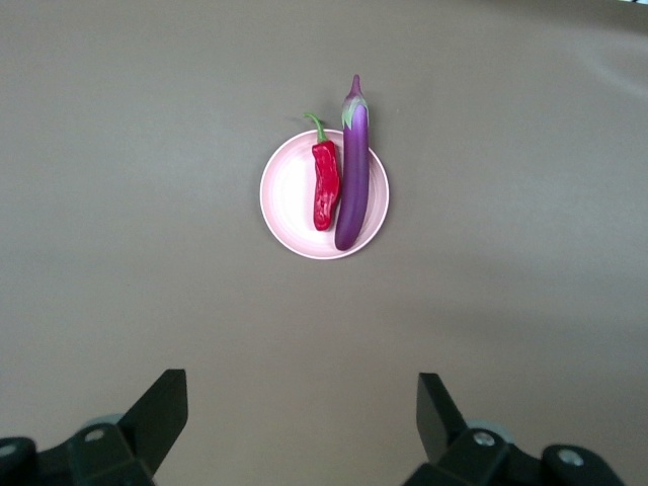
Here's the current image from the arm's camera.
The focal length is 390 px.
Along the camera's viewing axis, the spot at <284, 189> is 62.4 cm out.
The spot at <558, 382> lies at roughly 63.3 cm from the camera.
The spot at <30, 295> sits 67.5 cm from the camera.
